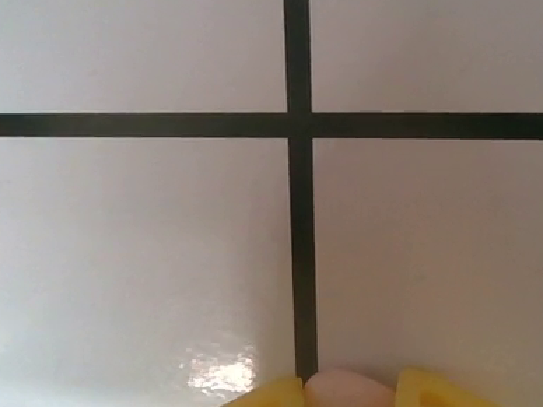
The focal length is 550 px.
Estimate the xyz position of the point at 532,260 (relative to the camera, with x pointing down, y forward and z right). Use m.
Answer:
(0.009, 0.082, 0.040)

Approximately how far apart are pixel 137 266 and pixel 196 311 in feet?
0.042

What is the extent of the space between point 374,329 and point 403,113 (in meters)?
0.036

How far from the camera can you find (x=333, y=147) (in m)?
0.086

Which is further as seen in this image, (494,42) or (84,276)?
(84,276)

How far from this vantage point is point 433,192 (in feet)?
0.273

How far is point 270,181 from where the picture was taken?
0.294 ft

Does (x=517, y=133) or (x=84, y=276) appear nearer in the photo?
(x=517, y=133)

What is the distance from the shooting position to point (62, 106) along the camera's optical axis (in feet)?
0.315

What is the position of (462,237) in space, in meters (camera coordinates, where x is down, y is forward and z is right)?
(0.005, 0.084, 0.030)

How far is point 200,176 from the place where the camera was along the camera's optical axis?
93 mm

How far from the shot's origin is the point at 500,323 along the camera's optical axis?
0.085 metres

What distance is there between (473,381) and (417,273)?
2.1 centimetres

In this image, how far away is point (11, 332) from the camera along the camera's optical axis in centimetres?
11.0

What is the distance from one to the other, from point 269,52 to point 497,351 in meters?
0.060

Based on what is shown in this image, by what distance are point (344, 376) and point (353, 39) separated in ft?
0.181

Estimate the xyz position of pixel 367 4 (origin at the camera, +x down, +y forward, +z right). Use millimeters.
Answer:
(-29, 79, 14)

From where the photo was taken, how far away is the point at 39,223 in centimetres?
10.3

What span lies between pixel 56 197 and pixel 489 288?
75mm

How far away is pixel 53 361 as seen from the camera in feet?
0.358
